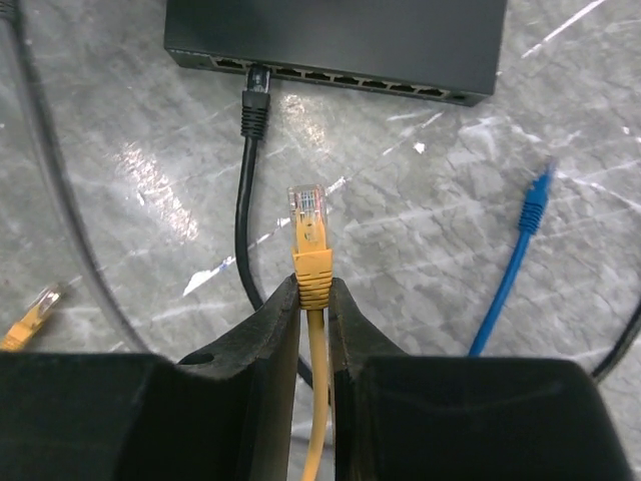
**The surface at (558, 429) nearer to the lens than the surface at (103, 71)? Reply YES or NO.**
YES.

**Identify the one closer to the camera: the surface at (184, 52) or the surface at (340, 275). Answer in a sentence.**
The surface at (184, 52) sits closer.

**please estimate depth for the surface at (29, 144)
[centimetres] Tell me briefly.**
Estimated at 20.2 cm.

